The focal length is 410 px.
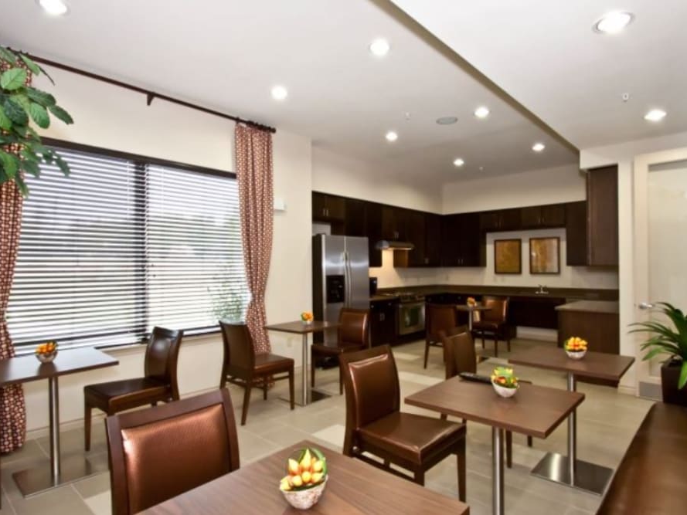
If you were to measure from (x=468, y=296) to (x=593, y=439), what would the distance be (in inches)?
177

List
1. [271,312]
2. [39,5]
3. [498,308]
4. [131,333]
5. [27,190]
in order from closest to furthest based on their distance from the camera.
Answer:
[27,190] < [39,5] < [131,333] < [271,312] < [498,308]

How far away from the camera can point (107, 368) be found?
372cm

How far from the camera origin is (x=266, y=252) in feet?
15.7

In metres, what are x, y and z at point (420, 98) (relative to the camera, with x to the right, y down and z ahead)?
(0.74, -1.55, 4.05)

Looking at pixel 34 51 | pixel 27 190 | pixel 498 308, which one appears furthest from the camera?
pixel 498 308

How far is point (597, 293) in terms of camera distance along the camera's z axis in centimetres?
696

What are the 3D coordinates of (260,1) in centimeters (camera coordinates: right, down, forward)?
(-52, -161, 258)

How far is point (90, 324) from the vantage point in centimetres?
360

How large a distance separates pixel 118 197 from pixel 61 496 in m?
2.41

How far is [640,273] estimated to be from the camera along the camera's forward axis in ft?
14.7

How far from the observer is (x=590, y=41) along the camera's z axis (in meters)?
2.62

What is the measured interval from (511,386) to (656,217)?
3.52 m

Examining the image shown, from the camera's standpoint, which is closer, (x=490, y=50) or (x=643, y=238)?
(x=490, y=50)

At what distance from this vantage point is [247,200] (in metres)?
4.62

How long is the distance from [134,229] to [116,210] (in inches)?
9.3

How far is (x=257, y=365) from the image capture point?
12.1 ft

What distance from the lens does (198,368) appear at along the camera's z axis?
429 cm

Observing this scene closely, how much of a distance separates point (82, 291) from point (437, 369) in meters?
4.17

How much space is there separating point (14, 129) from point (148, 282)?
2.35 metres

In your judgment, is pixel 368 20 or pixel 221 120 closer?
pixel 368 20

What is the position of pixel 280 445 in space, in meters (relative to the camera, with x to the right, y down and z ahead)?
(-0.49, 1.45, 3.19)

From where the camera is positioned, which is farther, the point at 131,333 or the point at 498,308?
the point at 498,308
